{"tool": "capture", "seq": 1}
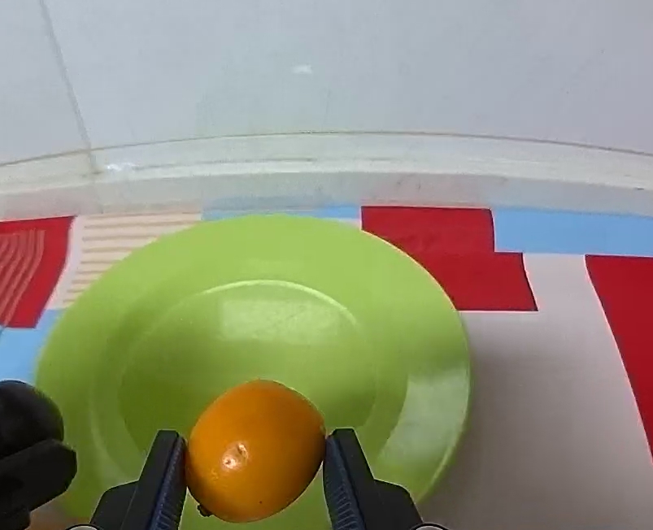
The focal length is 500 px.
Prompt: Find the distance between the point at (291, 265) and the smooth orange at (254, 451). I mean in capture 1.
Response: Roughly 19.3 cm.

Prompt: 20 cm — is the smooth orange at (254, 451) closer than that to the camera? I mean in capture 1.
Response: Yes

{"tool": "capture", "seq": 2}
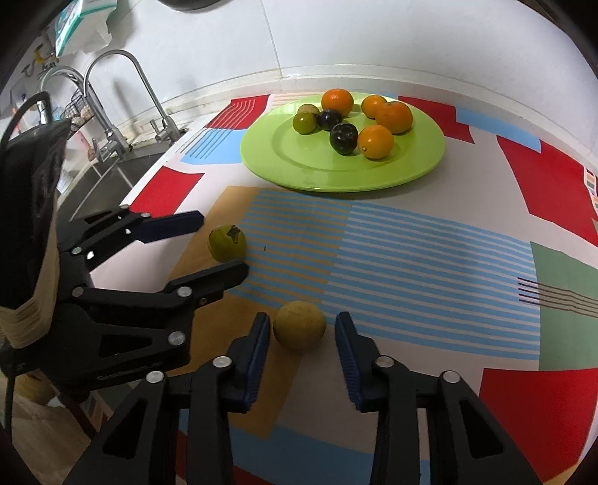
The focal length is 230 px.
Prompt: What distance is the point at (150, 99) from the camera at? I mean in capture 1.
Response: Approximately 29.6 cm.

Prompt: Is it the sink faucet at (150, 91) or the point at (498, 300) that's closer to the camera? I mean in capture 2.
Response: The point at (498, 300) is closer.

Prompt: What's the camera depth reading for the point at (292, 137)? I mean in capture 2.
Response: It's 23.6 cm away.

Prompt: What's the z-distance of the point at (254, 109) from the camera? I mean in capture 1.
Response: The camera is 30.2 cm from the point at (254, 109).

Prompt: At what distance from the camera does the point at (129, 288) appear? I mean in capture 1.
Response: It's about 27.3 cm away.

